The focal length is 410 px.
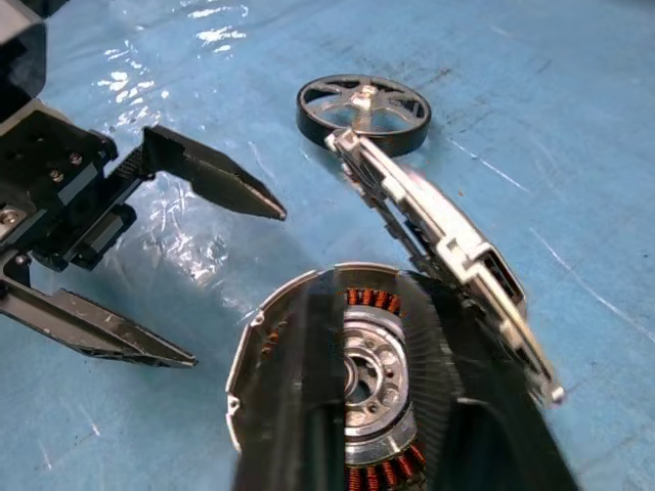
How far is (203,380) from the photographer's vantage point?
7.43 inches

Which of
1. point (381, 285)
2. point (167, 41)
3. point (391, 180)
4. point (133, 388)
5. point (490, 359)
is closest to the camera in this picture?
point (490, 359)

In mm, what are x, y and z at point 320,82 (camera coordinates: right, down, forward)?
(-2, -107, 258)

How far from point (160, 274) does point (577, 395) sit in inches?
8.27

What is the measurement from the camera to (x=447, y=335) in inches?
2.81

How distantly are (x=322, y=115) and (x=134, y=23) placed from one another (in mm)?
335

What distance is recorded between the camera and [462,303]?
82 mm

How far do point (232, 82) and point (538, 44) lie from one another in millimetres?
236

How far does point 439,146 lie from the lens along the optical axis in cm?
25.0

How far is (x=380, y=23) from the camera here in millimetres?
348

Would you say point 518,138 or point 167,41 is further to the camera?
point 167,41

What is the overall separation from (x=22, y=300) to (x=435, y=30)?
33.4 cm

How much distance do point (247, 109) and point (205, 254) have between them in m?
0.131

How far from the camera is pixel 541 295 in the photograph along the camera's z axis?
0.187 metres

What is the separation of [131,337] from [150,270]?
0.102 m

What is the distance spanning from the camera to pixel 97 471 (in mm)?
172

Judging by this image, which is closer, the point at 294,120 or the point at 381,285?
the point at 381,285

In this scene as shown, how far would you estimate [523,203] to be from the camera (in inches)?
8.55

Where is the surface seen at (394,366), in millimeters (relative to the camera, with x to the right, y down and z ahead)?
(26, 44, 149)

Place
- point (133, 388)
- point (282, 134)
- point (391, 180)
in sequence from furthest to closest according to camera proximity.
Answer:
point (282, 134)
point (133, 388)
point (391, 180)

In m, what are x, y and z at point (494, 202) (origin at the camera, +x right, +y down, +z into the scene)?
(0.094, -0.025, 0.220)

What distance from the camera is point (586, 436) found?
15.3 centimetres
